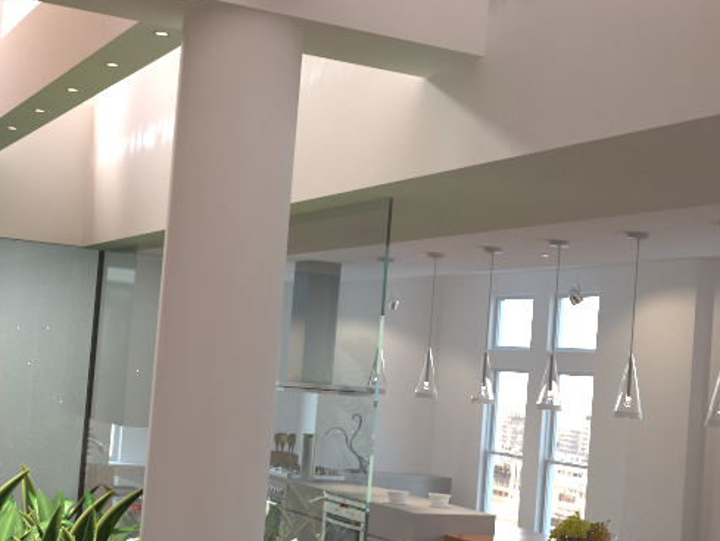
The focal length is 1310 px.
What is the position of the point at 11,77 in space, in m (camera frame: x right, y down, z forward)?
(-1.57, -0.87, 5.91)

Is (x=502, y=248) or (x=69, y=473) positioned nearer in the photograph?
(x=69, y=473)

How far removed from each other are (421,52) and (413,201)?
0.90 metres

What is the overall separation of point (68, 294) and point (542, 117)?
15.4 ft

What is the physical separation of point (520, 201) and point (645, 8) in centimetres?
132

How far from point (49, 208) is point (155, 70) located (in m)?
1.33

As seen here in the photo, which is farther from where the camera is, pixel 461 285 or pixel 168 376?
pixel 461 285

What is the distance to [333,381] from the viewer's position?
4712 millimetres

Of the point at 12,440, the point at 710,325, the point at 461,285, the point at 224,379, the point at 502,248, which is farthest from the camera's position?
the point at 461,285

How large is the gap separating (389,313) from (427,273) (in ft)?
7.64

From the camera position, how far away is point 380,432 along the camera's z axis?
505 inches

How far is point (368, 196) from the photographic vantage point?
452 cm

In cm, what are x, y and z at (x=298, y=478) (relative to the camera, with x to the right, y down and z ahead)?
(-23, 78, 490)

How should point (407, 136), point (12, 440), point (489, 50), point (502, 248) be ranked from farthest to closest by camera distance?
point (502, 248)
point (12, 440)
point (407, 136)
point (489, 50)

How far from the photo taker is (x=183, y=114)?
3468 mm

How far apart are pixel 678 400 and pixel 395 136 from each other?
614cm

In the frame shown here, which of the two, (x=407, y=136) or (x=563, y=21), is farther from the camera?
(x=407, y=136)

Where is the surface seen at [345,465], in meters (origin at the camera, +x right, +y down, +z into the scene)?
(-0.05, 0.68, 4.56)

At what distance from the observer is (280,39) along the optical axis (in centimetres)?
346

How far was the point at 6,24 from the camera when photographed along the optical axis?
24.9 ft

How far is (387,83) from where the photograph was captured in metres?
4.25

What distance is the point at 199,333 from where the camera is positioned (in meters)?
3.36

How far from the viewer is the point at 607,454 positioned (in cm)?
1057
